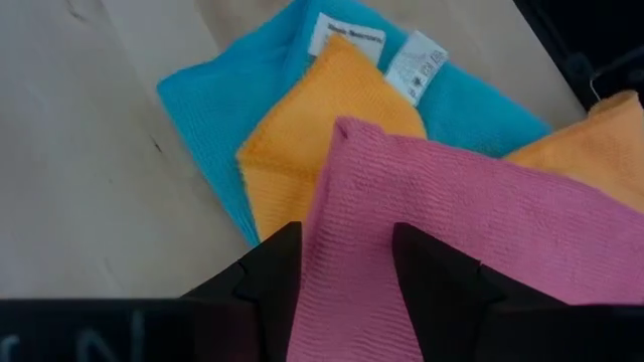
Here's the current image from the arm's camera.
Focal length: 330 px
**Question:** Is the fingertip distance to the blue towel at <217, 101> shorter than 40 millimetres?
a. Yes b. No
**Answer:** b

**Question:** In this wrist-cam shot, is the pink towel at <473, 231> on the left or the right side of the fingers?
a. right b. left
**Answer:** a

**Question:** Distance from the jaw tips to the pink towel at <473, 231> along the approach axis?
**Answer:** 0.6 centimetres.

